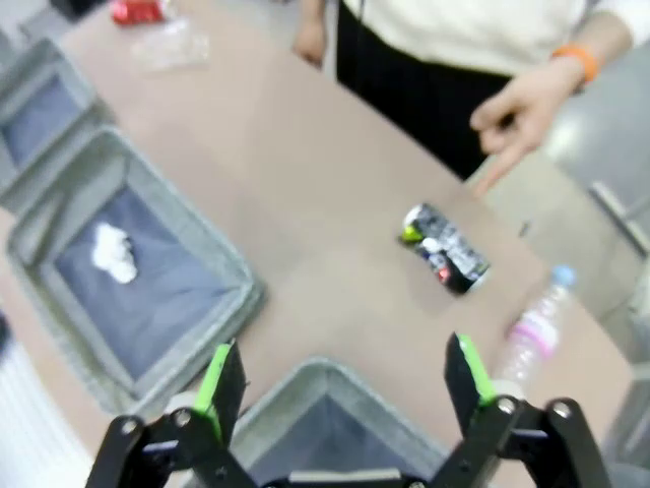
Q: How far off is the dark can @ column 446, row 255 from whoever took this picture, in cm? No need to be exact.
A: 40cm.
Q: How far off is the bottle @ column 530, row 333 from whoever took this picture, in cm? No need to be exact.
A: 37cm.
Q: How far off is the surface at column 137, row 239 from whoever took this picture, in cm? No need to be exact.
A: 43cm.
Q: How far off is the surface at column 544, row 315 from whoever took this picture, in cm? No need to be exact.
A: 38cm.
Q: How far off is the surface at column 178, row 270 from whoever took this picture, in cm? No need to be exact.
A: 42cm.
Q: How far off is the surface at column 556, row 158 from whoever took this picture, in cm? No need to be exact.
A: 160cm.
